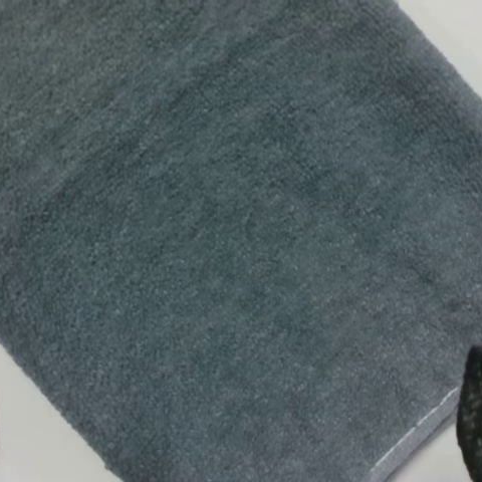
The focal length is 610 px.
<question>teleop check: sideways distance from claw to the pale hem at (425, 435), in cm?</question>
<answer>About 6.9 centimetres to the right.</answer>
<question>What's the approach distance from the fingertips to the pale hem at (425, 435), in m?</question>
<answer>0.055 metres forward.</answer>
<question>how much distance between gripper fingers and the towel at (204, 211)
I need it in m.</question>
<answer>Estimated at 0.086 metres.</answer>
